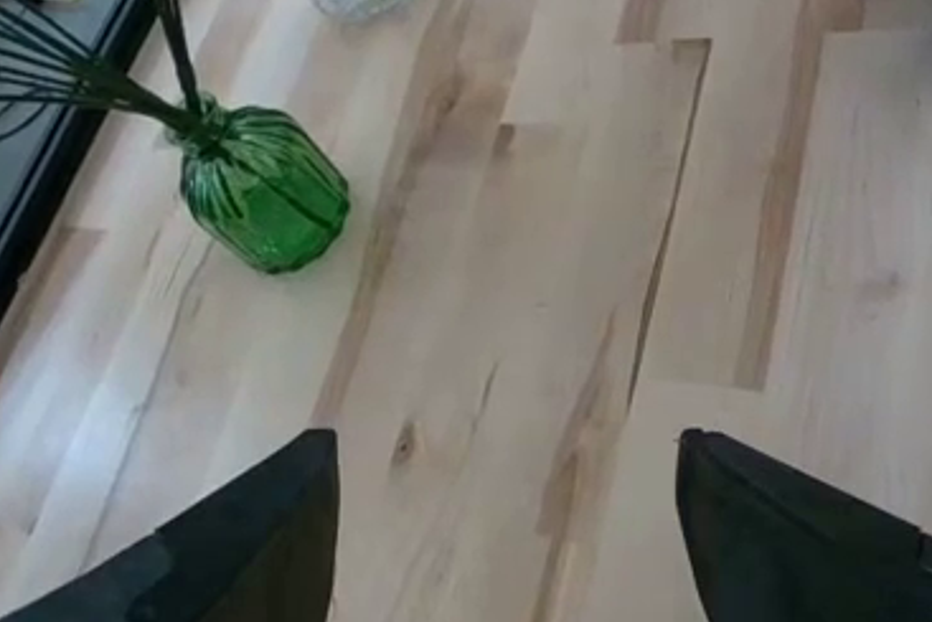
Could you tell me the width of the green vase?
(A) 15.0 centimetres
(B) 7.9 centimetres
(B)
